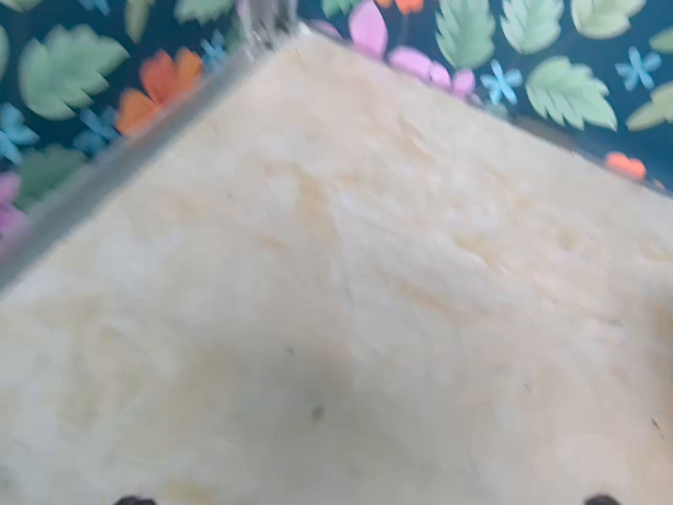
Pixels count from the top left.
- less depth (pixel column 195, row 158 vs pixel column 377, row 343): pixel column 377, row 343
- less depth (pixel column 242, row 15 vs pixel column 601, row 447): pixel column 601, row 447
- less depth (pixel column 212, row 453 vs pixel column 83, row 244): pixel column 212, row 453
- measured depth of pixel column 149, row 456: 219 mm
